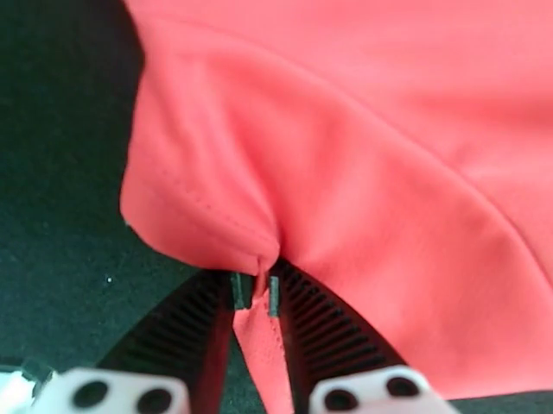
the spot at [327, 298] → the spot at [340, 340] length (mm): 15
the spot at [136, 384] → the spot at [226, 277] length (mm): 45
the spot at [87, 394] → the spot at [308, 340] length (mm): 46
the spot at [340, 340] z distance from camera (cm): 9.1
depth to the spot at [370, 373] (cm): 7.9
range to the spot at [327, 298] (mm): 105
